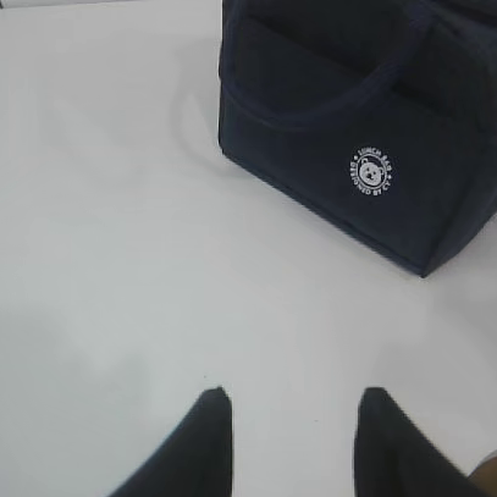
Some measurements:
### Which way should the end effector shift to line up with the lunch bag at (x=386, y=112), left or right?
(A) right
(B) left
(A) right

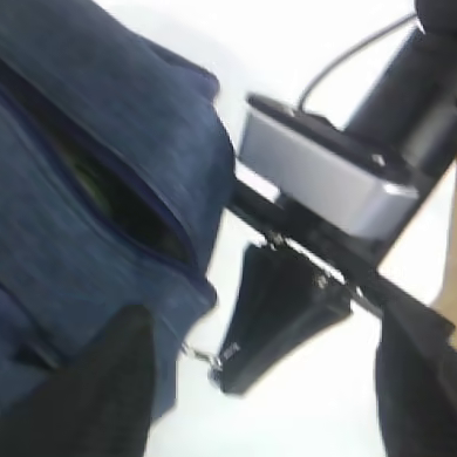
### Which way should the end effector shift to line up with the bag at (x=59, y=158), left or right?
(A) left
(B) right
(A) left

